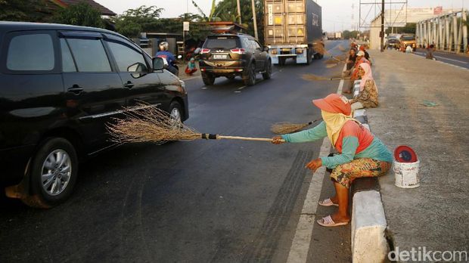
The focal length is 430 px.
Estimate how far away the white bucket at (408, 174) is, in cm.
391.2
